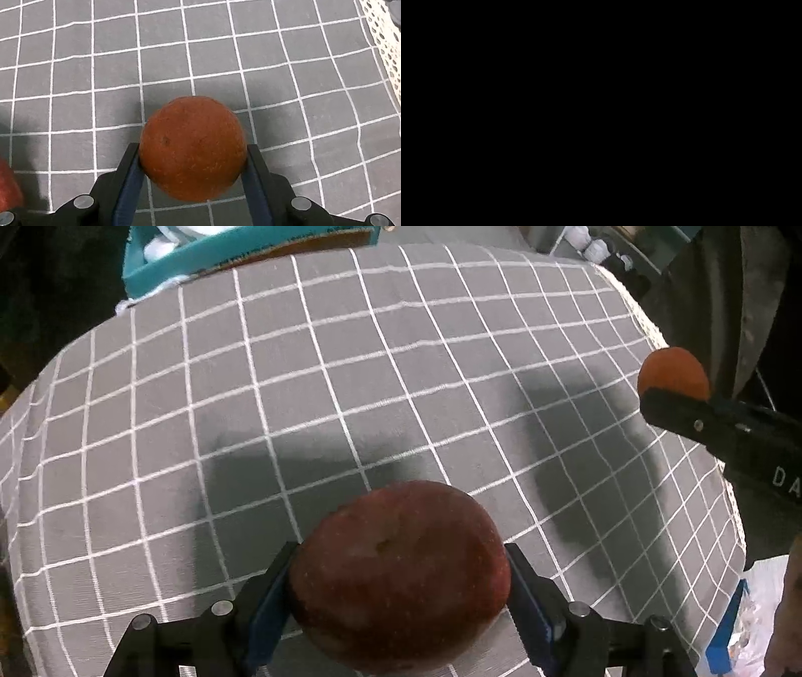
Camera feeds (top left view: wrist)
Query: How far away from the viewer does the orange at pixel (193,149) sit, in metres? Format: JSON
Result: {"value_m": 0.093}
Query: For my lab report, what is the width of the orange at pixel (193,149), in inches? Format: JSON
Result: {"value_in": 1.6}
